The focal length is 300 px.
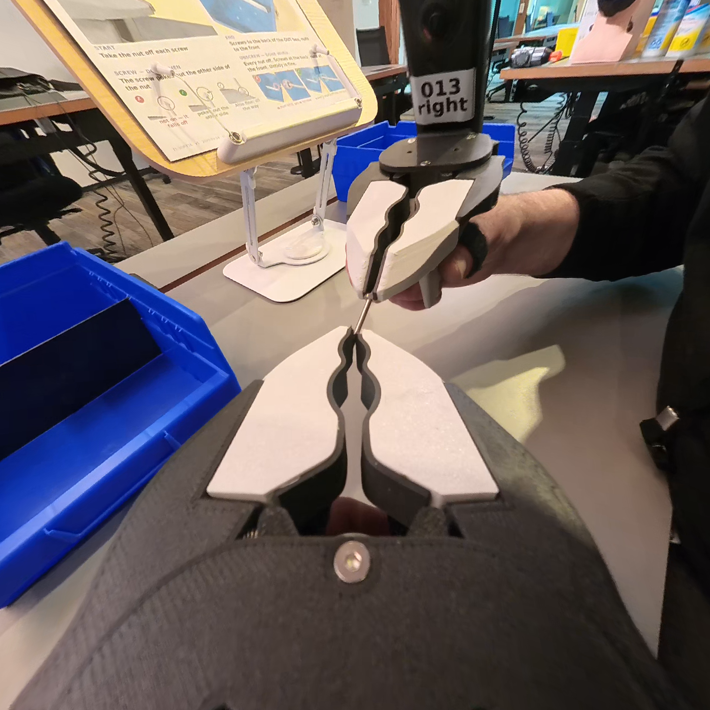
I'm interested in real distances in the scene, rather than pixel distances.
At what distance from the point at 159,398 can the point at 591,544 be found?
13.47 inches

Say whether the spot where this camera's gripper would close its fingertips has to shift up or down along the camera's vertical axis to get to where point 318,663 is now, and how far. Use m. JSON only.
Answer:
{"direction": "down", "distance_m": 0.051}

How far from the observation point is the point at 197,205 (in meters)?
2.825

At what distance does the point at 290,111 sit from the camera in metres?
0.347

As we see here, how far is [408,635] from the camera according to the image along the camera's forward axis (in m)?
0.041

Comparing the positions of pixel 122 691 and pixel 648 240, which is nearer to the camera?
pixel 122 691

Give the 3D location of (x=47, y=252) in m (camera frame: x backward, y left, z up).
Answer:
(-0.333, 0.344, 0.115)

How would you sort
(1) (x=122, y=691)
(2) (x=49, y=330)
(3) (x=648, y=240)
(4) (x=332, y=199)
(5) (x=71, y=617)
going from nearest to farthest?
(1) (x=122, y=691), (5) (x=71, y=617), (3) (x=648, y=240), (2) (x=49, y=330), (4) (x=332, y=199)

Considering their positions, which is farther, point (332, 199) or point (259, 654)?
point (332, 199)

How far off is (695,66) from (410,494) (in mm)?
1881

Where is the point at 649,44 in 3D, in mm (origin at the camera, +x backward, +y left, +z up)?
(-1206, -1193, 1258)

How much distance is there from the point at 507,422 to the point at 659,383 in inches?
5.10

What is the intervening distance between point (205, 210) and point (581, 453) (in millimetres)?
3201

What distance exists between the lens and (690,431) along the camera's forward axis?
0.623ft

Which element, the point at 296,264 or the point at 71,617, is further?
the point at 296,264

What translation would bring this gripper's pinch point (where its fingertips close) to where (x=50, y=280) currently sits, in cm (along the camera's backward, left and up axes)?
(-20.0, 35.0, 7.6)

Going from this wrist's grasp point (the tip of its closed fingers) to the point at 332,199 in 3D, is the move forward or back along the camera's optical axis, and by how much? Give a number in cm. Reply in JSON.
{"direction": "forward", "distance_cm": 50.7}

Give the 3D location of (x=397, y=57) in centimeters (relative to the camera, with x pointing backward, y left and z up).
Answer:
(-357.1, -51.2, 357.1)

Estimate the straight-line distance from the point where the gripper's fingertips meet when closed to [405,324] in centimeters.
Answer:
21.4

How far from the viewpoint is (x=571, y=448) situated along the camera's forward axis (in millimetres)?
230

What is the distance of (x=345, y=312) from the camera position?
0.372 meters

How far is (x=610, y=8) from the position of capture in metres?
1.116

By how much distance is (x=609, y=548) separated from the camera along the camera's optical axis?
0.185 m

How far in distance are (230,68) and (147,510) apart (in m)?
0.434

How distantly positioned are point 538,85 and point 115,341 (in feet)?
6.323

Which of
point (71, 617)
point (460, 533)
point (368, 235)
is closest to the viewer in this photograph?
point (460, 533)

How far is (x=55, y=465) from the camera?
0.259 metres
